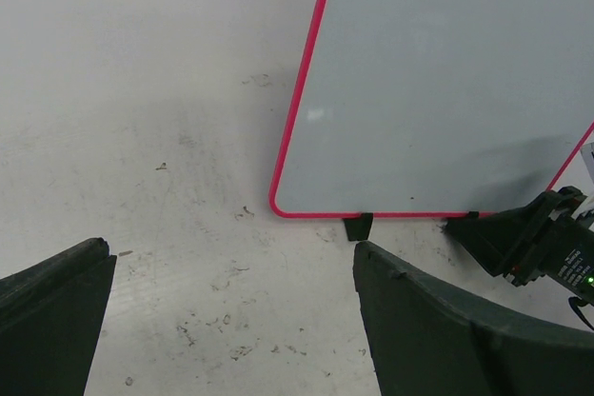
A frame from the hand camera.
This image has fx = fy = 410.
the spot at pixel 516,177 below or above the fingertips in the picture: above
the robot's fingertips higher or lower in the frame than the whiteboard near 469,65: lower
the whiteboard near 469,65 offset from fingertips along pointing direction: 24.0cm
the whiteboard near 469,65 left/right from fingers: right: 20.0cm
